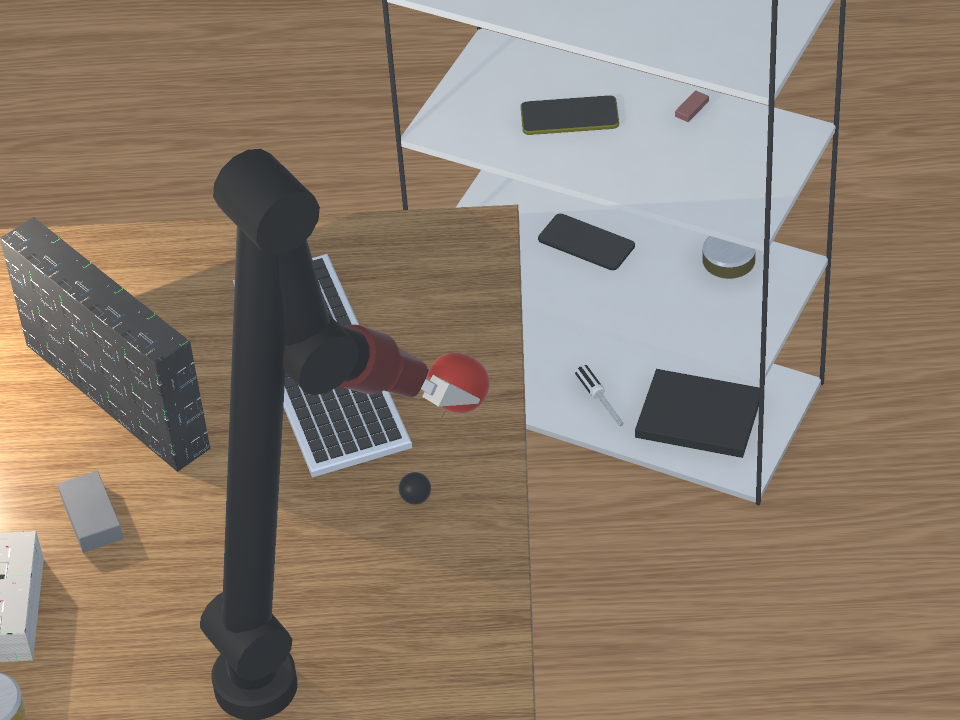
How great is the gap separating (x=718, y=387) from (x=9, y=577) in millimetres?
1694

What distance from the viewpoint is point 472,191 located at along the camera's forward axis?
179.98 inches

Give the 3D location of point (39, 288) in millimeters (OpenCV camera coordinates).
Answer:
(-547, -89, 3398)

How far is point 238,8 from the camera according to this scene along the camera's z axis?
540.4cm

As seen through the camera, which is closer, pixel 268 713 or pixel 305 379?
pixel 305 379

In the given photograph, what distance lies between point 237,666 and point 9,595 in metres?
0.330

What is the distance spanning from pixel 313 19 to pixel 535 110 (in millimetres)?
1218

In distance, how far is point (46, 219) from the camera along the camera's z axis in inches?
197.57

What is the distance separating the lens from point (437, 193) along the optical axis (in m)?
5.011

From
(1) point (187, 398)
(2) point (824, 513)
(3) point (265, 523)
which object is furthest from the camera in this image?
(2) point (824, 513)

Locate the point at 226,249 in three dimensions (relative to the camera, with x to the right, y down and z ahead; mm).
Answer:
(-338, -147, 3653)

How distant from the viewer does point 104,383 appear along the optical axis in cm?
340.9

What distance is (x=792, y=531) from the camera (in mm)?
4423

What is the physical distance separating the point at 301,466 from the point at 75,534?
288mm

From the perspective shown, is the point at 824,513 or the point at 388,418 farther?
the point at 824,513

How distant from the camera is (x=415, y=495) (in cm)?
330.4

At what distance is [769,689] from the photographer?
13.818 feet
